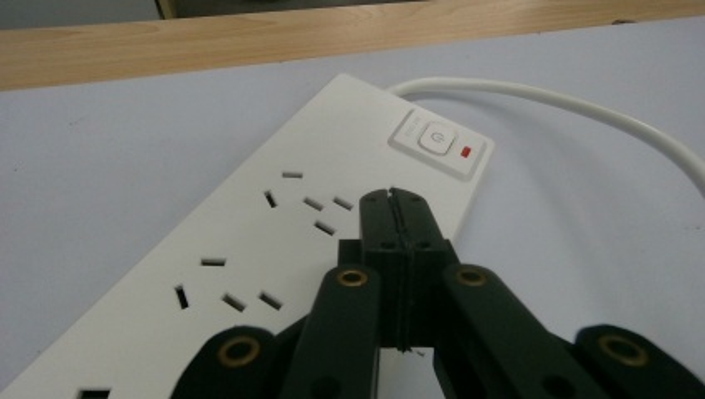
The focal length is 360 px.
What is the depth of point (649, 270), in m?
0.164
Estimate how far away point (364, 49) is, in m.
0.277
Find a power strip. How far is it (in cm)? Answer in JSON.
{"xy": [233, 270], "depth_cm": 11.7}
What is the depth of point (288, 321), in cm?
10.9
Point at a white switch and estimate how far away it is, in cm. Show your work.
Location: (436, 138)
Edges: (424, 130), (450, 145)
Size in the image = √((450 - 424)² + (145 - 130)²) = 30 px
True size ≈ 1.3 cm
Distance from the camera = focal length × true size / size in the image = 360 × 1.3 / 30 = 15.6 cm
